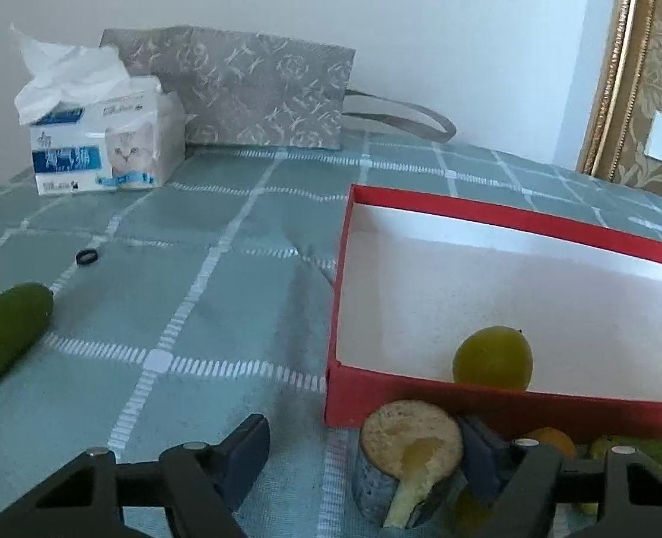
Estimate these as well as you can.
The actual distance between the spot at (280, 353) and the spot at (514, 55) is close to 724 millimetres.
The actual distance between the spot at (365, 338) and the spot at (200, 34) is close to 395 millimetres.
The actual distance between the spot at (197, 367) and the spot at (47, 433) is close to 78 millimetres.
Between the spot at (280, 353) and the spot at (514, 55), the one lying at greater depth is the spot at (514, 55).
